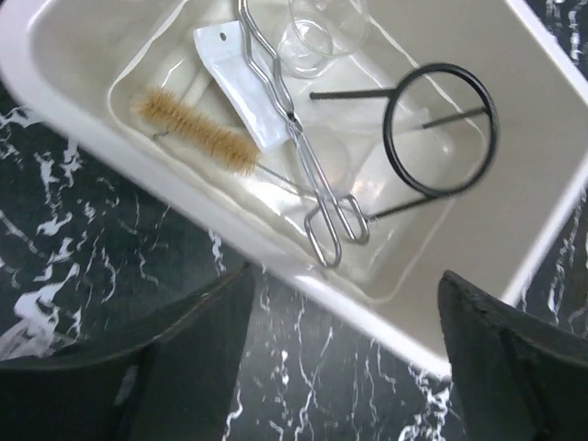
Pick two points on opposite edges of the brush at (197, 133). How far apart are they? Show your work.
Actual size ≈ 2.4 cm
Edges: (191, 145), (208, 116)
Size in the image = √((208 − 191)² + (145 − 116)²) = 34 px
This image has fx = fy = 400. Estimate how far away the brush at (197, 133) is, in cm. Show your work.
Depth = focal length × actual size / size in the image = 400 × 2.4 / 34 = 28.2 cm
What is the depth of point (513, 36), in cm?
24.8
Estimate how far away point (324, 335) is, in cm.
36.3
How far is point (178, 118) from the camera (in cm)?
28.5
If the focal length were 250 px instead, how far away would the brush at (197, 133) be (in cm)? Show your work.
Depth = focal length × actual size / size in the image = 250 × 2.4 / 34 = 17.6 cm
